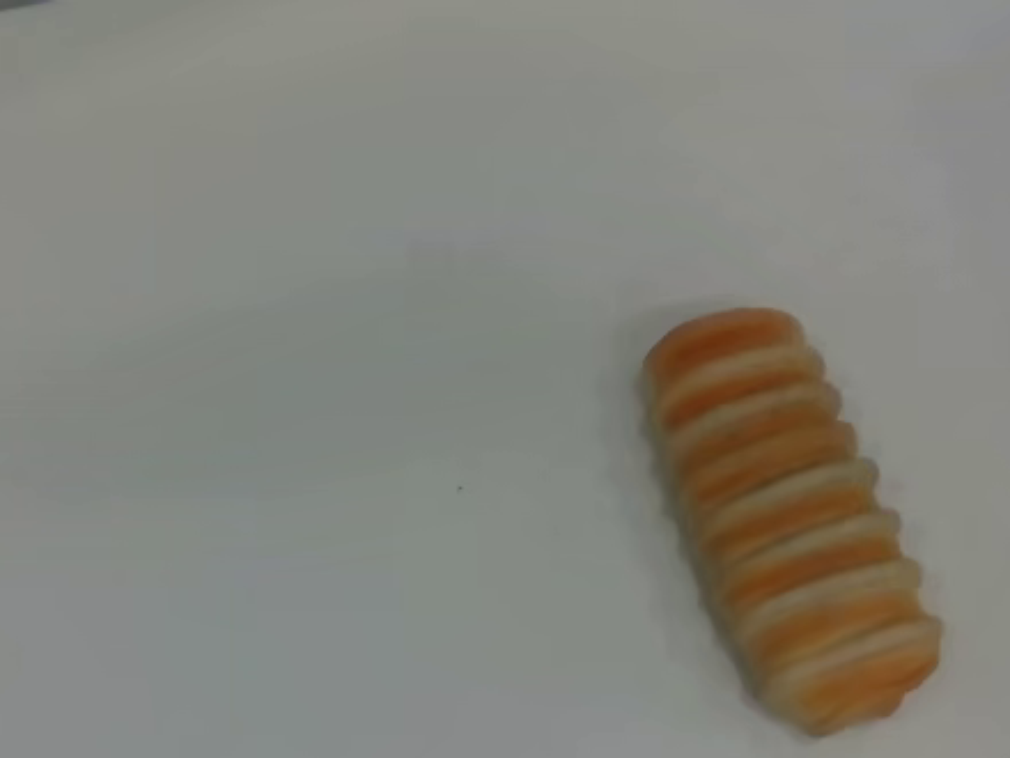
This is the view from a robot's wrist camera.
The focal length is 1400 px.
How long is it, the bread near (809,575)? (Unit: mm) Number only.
148
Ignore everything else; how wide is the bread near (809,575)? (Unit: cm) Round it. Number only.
6
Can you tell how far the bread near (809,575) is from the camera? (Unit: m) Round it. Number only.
0.46
